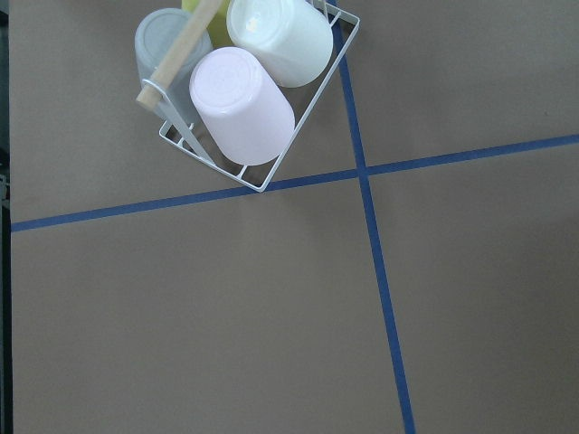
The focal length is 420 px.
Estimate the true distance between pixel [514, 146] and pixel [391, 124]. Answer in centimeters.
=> 13.1
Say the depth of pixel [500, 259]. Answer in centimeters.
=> 42.7
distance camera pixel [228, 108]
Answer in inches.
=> 11.9
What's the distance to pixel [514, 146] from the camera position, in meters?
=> 0.448
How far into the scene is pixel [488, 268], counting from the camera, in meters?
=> 0.427
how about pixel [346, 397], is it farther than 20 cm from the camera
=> Yep.
